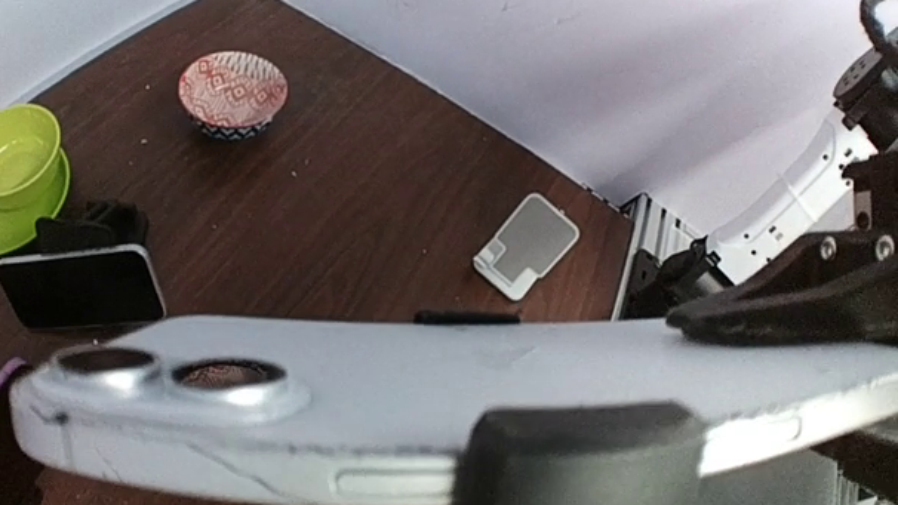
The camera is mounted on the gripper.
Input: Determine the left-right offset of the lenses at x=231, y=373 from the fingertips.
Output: Best guess: 1.1 in left.
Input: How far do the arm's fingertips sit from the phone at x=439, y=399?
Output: Around 1.7 in, I'd say.
